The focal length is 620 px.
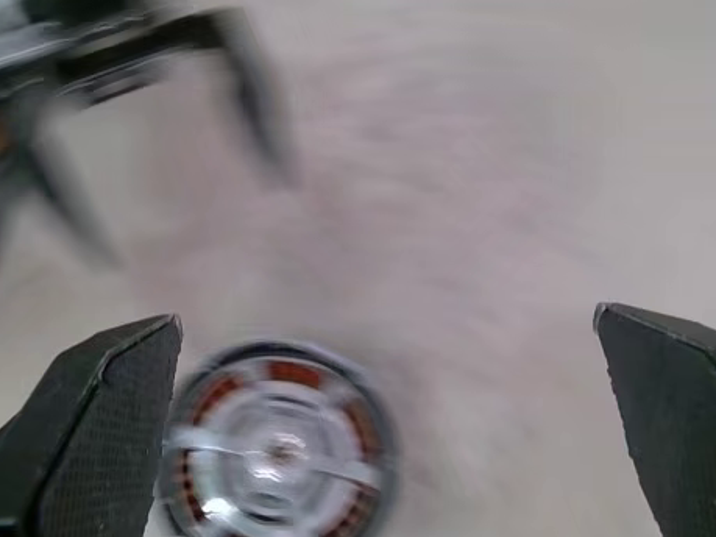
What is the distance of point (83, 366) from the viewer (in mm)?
73

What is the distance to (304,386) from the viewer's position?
25.5 centimetres

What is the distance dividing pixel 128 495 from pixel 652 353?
73 mm

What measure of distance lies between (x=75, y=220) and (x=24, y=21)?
73 mm

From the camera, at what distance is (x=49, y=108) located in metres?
0.22

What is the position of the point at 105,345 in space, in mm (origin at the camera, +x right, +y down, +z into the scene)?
(-33, 10, 78)

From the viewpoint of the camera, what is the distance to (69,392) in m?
0.07

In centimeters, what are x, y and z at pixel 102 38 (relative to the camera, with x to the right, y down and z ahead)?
(-9.4, -8.5, 22.3)

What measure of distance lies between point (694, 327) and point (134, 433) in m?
0.08

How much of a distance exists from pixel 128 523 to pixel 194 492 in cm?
16.2

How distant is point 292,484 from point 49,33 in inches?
7.41

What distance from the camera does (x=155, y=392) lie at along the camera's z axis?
8.9cm

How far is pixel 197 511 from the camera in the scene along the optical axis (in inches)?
8.88

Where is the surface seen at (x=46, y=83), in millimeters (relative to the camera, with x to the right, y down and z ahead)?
(-113, -67, 218)

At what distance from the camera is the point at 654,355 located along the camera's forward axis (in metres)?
0.09

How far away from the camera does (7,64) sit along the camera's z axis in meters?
0.21

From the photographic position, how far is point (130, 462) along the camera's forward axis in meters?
0.08
